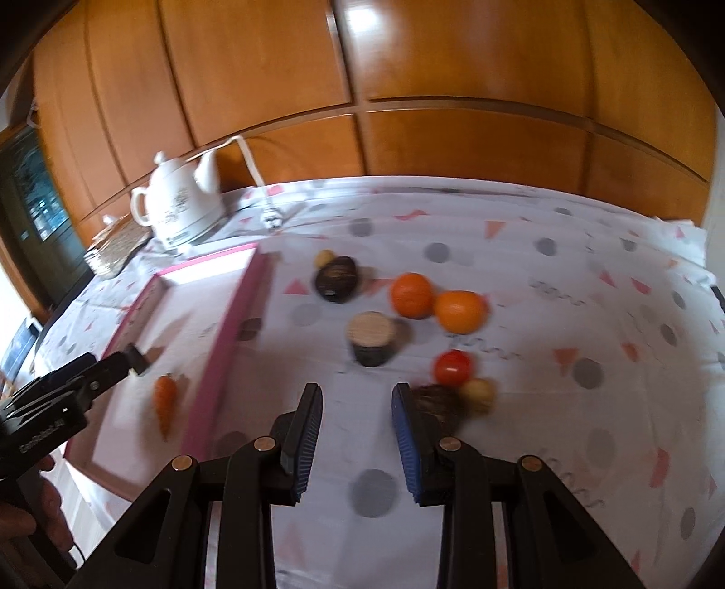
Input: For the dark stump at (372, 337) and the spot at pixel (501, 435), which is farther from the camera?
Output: I'd go with the dark stump at (372, 337).
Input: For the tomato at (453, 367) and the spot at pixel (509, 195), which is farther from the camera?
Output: I'd go with the spot at pixel (509, 195).
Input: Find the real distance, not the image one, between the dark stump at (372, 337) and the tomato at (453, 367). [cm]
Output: Around 6.2 centimetres.
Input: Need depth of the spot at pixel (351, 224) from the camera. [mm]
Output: 340 millimetres from the camera.
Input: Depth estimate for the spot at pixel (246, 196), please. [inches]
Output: 19.3 inches, roughly.
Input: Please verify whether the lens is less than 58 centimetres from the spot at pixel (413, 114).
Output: yes
